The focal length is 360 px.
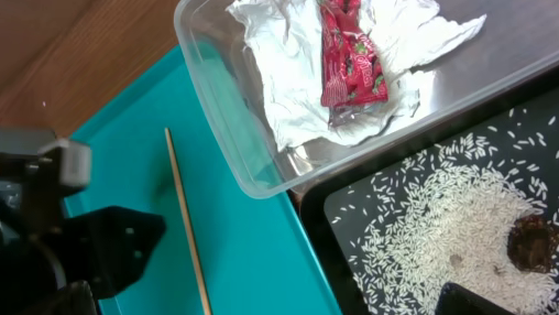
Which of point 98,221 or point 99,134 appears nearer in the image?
point 98,221

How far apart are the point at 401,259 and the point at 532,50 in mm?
197

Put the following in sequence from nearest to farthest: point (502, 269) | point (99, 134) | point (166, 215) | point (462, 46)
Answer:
point (502, 269)
point (462, 46)
point (166, 215)
point (99, 134)

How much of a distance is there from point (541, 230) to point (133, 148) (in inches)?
16.88

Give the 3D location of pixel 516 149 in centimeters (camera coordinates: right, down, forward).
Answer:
(18.7, -0.6, 28.9)

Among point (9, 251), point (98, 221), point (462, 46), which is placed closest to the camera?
point (9, 251)

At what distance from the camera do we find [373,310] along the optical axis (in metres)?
0.326

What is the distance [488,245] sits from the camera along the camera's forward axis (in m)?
0.290

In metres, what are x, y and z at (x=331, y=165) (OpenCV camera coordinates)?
(0.041, 0.007, 0.283)

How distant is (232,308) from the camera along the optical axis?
15.06 inches

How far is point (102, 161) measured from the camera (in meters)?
0.471

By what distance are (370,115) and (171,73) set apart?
247 mm

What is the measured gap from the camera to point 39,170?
267mm

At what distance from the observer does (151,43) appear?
45.0 cm

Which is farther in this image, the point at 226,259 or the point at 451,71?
the point at 226,259

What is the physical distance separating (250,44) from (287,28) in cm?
4.2

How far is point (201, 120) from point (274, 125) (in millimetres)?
100

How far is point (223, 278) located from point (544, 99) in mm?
336

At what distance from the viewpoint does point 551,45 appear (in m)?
0.283

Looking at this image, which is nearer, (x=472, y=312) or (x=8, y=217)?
(x=472, y=312)

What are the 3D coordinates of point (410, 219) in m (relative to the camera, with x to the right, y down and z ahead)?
(0.115, 0.055, 0.317)

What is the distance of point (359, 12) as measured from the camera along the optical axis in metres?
0.327

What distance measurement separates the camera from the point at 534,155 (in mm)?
284
